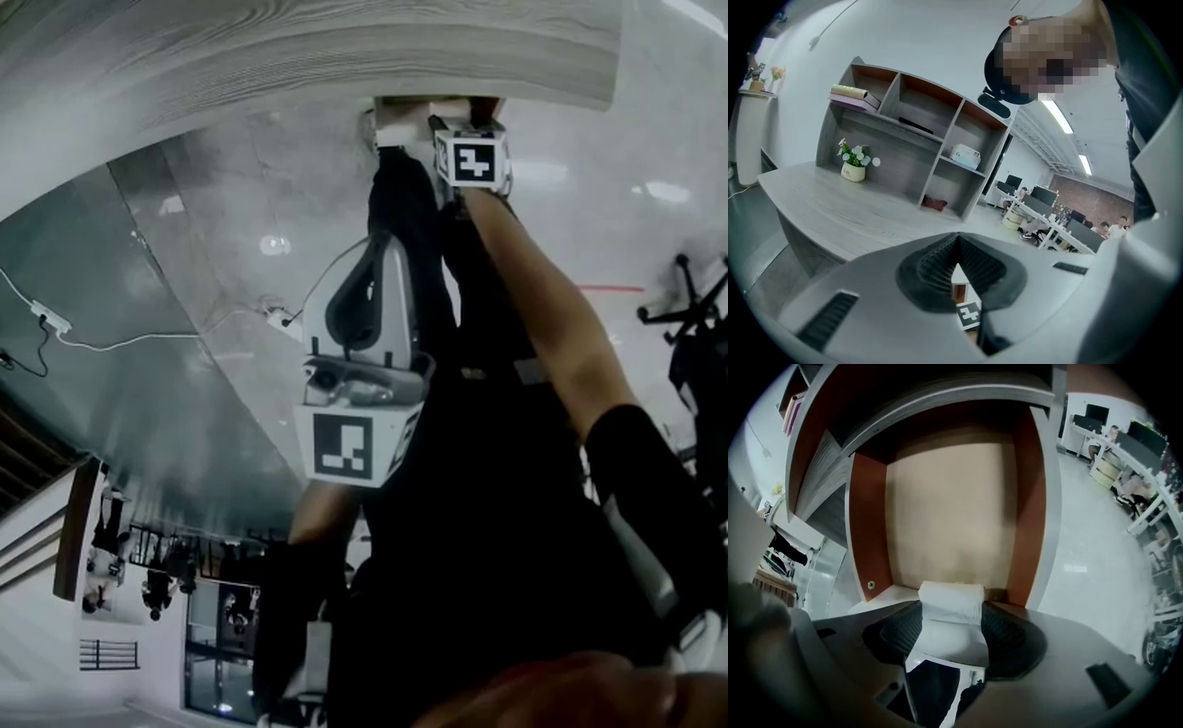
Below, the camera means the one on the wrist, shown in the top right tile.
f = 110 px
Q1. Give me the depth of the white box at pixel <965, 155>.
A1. approximately 0.49 m

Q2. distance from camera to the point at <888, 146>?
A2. approximately 0.48 m

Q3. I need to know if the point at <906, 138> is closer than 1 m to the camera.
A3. yes

